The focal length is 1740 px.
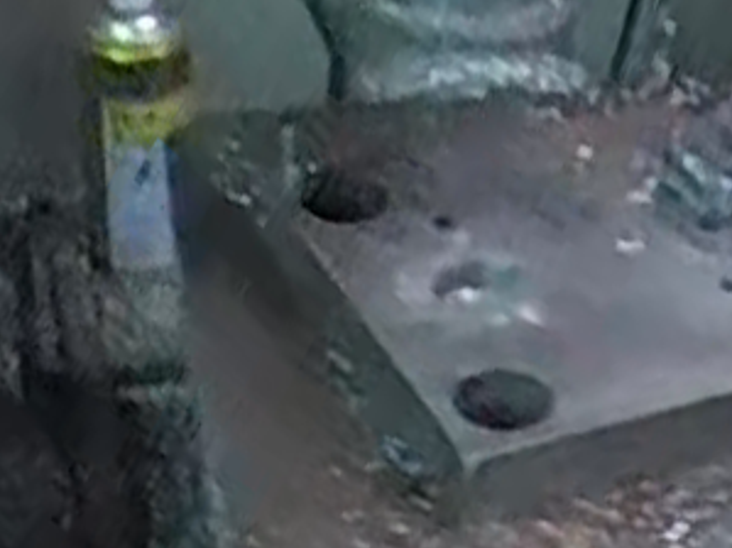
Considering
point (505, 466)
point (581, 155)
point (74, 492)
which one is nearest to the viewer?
point (505, 466)

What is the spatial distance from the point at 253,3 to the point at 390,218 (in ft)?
2.028

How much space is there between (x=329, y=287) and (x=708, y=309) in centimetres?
10.9

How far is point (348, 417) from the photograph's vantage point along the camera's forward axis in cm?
49.1

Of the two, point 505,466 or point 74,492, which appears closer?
point 505,466

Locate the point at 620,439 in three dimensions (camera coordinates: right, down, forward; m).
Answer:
(0.068, 0.044, 0.460)

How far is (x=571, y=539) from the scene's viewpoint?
0.447 m

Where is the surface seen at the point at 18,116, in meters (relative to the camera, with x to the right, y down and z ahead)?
(-0.258, -0.117, 1.307)

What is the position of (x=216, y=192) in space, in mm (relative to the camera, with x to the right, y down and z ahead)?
(-50, -28, 588)

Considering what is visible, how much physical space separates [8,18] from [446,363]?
887mm

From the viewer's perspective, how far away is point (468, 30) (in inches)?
27.20

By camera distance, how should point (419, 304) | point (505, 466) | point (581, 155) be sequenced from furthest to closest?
point (581, 155), point (419, 304), point (505, 466)

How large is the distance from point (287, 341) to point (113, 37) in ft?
1.748

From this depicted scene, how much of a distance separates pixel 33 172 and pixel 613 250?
2.834ft

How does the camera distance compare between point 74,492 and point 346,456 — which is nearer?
point 346,456

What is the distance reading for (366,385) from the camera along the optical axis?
487 millimetres

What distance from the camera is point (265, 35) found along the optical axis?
113.6 centimetres

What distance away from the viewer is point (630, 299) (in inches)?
19.46

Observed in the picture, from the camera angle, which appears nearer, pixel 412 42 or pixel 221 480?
pixel 221 480

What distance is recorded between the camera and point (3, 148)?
1.322m

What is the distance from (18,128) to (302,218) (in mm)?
820

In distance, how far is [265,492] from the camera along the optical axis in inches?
18.12

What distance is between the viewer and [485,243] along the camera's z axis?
20.26 inches
